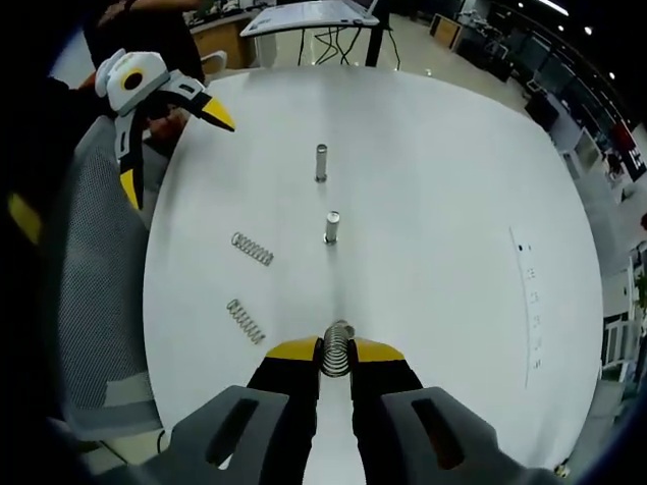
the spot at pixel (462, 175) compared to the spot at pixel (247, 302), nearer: spot at pixel (247, 302)
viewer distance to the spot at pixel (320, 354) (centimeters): 10.0
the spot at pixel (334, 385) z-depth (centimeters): 19.3
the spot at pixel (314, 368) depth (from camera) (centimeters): 7.8
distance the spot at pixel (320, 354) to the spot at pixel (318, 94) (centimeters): 42.0
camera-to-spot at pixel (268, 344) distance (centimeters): 20.7
